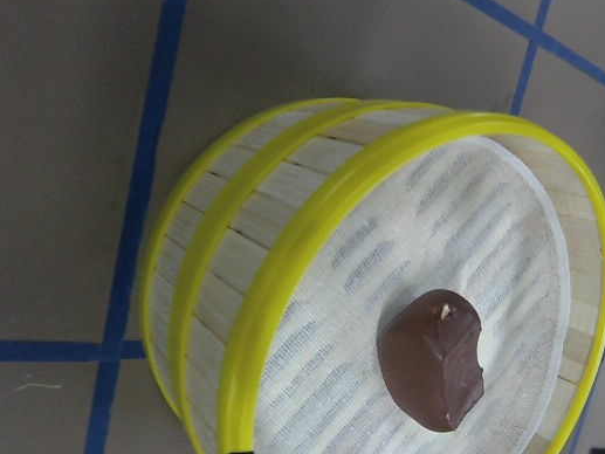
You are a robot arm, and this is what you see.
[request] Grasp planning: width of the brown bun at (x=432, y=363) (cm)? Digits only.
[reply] 4.6
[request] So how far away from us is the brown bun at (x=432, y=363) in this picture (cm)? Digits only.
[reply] 24.1
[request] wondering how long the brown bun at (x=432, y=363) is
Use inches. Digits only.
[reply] 2.6
